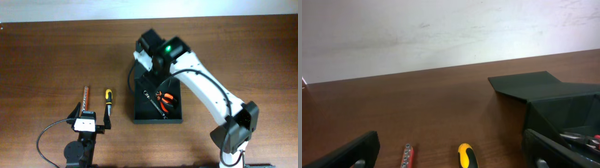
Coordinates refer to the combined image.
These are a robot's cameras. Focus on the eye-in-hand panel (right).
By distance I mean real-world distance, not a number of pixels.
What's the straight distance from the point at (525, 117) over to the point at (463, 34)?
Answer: Roughly 16.0 in
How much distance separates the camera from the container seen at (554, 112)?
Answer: Roughly 10.9 in
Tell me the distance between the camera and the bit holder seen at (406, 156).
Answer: Roughly 10.5 in
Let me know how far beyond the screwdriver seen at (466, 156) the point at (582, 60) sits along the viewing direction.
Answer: Roughly 13.2 in
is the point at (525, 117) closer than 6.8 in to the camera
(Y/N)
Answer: N
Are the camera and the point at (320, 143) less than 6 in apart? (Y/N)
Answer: N
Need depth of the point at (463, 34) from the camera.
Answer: Roughly 22.9 in
